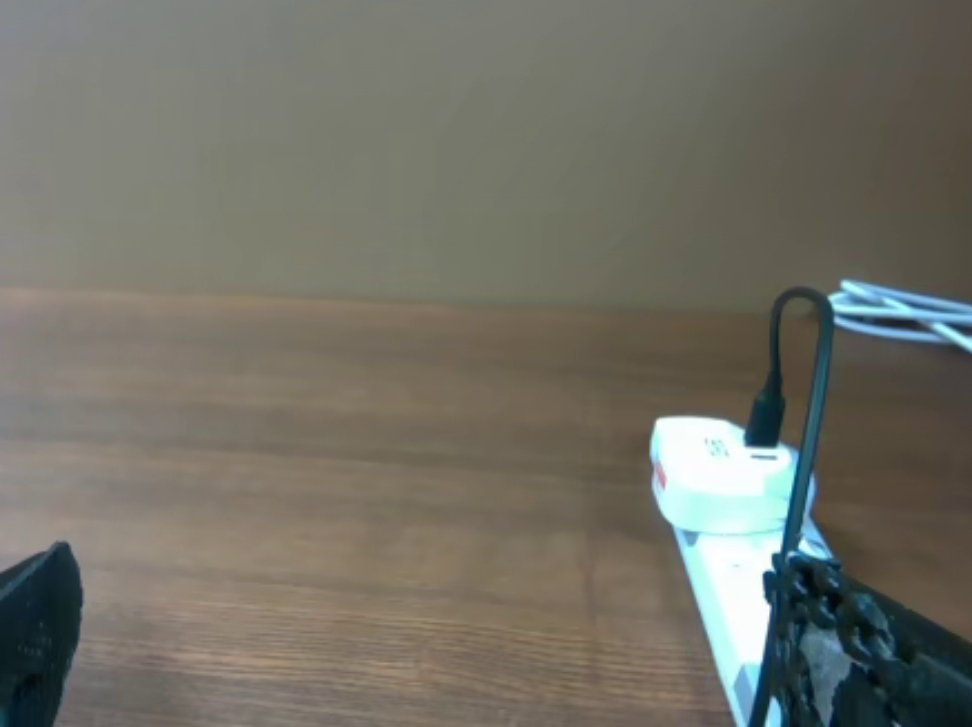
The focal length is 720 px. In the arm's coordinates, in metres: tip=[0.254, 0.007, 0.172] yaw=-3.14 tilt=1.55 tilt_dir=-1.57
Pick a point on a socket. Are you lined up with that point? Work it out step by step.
Socket: pixel (728, 481)
Going straight down, the gripper lands: below the image
Gap right in the image: about 0.141 m
Gap up in the image: about 0.203 m
Image right, in the arm's axes = (cos(yaw), sin(yaw)) = (cos(-3.14), sin(-3.14)) = (-1.000, -0.002)
Image up, in the arm's axes = (-sin(yaw), cos(yaw)) = (0.002, -1.000)
Move = gap right * image right + gap up * image up = 0.141 * (-1.000, -0.002) + 0.203 * (0.002, -1.000) = (-0.141, -0.203) m
Goal = tip + move = (0.254, 0.007) + (-0.141, -0.203) = (0.113, -0.196) m
Length of the move = sqrt((-0.141)^2 + (-0.203)^2) = 0.247 m
Lined up (within 0.02 m)? 0.247 >= 0.02, so no
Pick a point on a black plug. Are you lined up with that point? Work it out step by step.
Black plug: pixel (766, 421)
Going straight down, the gripper lands: below the image
Gap right in the image: about 0.163 m
Gap up in the image: about 0.224 m
Image right, in the arm's axes = (cos(yaw), sin(yaw)) = (cos(-3.14), sin(-3.14)) = (-1.000, -0.002)
Image up, in the arm's axes = (-sin(yaw), cos(yaw)) = (0.002, -1.000)
Move = gap right * image right + gap up * image up = 0.163 * (-1.000, -0.002) + 0.224 * (0.002, -1.000) = (-0.163, -0.224) m
Goal = tip + move = (0.254, 0.007) + (-0.163, -0.224) = (0.091, -0.217) m
Length of the move = sqrt((-0.163)^2 + (-0.224)^2) = 0.277 m
Lined up (within 0.02 m)? 0.277 >= 0.02, so no
